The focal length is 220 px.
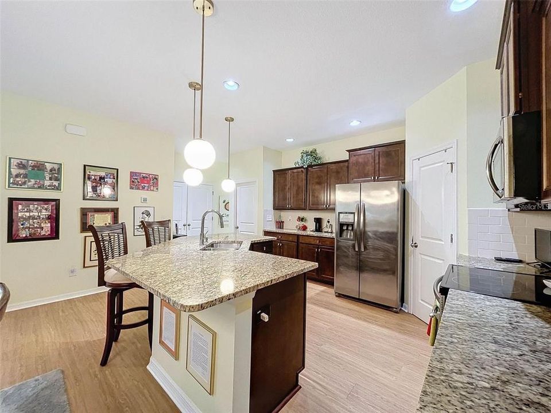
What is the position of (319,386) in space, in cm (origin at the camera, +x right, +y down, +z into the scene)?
(34, 138, 172)

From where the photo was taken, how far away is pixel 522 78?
3.06ft

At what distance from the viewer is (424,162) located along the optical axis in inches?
111

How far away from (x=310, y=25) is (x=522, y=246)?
8.06 feet

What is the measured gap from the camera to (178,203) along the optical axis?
5.67 meters

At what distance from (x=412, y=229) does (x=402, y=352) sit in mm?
1496

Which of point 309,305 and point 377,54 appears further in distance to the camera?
point 309,305

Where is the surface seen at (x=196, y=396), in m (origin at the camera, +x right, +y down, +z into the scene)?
(-0.50, 1.19, 1.41)

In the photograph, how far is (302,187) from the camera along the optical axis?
190 inches

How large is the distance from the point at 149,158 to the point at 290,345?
3.90 metres

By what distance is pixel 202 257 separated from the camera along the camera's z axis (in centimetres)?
182

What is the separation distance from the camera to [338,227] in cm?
354

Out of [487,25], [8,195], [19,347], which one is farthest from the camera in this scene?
[8,195]

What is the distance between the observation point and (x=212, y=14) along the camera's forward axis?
168cm

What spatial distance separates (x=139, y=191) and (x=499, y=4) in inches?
187

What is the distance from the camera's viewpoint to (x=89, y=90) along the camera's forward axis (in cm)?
279

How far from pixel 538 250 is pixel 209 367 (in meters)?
2.46

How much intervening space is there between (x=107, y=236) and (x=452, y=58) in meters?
3.72

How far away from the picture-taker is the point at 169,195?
14.1ft

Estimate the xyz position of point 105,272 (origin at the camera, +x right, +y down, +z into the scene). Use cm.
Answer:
(-159, 62, 211)

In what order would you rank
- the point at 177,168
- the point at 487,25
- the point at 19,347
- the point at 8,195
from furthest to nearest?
the point at 177,168 > the point at 8,195 > the point at 19,347 > the point at 487,25

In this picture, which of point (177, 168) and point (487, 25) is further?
point (177, 168)

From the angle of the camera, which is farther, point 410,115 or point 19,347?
point 410,115
